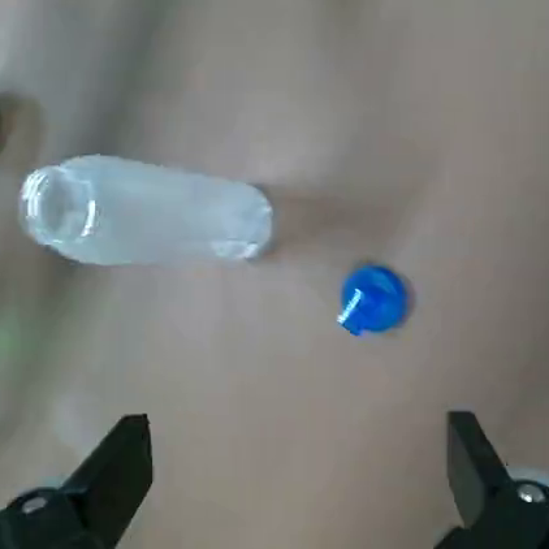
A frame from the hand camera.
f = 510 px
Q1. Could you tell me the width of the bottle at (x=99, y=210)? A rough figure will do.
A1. approximately 8 centimetres

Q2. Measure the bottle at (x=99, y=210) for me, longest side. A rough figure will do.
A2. approximately 24 centimetres

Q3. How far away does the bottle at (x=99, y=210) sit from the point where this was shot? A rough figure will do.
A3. approximately 37 centimetres

